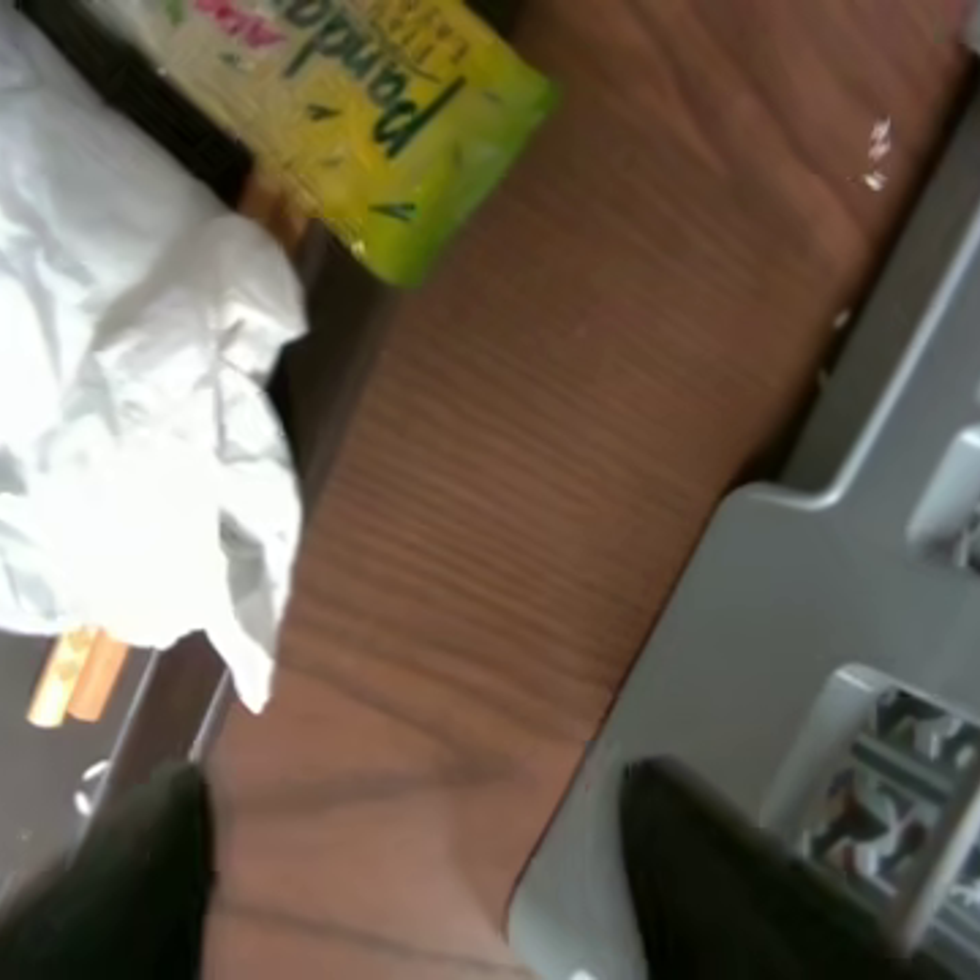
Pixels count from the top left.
Operator: If the tissue seen at [96, 382] gets towed away from the middle of the image, which side goes first, left or right?
Robot: left
Operator: Counting items across the picture from one side, which side, left or right, should you count from for the chopsticks seen at [72, 676] to be counted before the packet seen at [344, 110]?
Robot: left
Operator: If a pointer landed on the packet seen at [344, 110] when it was meant for the tissue seen at [96, 382], which direction would correct it, right or left?
Robot: left
Operator: Viewing this photo on a small screen that starts at the top and scrolls down, which of the chopsticks seen at [72, 676] or the packet seen at [344, 110] comes into view last?
Robot: the chopsticks
Operator: Moving the chopsticks seen at [72, 676] which way, left or right, would make it more off-centre in the picture?
Robot: left
